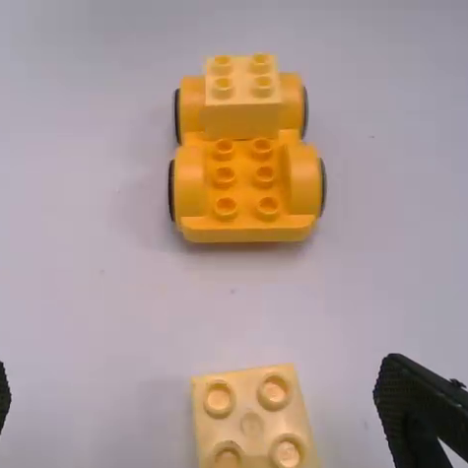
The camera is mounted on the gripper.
- Viewing this photo on a small screen that starts at the top and scrolls down, which of the yellow block @ x=252, y=428 or the dark wheel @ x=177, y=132 comes into view first?
= the dark wheel
- To move the dark wheel onto the spot of the yellow block @ x=252, y=428 by the shortest path, which way does it go in the image, left or right?
= right
- Would sliding the yellow block @ x=252, y=428 leftward in the image start closing the horizontal gap to the dark wheel?
= yes
- If the two objects were slid sideways until they lined up along the camera's line of sight, which would block the other from view, the yellow block @ x=252, y=428 or the dark wheel?
= the yellow block
